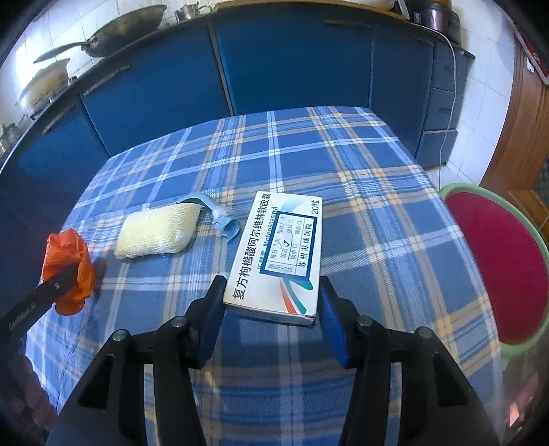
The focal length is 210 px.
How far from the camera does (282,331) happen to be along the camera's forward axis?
11.7 centimetres

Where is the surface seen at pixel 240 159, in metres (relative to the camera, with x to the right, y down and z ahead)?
(-0.038, -0.081, 0.241)

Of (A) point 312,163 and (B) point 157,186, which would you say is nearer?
(A) point 312,163

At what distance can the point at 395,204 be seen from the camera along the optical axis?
0.532 ft

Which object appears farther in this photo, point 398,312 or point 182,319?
point 398,312

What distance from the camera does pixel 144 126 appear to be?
44.3 centimetres

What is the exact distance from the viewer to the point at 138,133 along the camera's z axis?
450mm

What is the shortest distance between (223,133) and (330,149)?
168 millimetres

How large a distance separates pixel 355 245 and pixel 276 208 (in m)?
0.064

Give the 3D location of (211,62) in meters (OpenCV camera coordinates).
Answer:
(-0.150, -0.404, 0.384)

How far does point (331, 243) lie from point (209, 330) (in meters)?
0.105

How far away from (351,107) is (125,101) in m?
0.530

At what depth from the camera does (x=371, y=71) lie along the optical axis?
49.3cm

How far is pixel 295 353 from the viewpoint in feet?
0.352

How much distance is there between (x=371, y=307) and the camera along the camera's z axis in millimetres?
116

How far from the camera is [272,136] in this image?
0.267m

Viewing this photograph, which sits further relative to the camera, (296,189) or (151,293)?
(296,189)
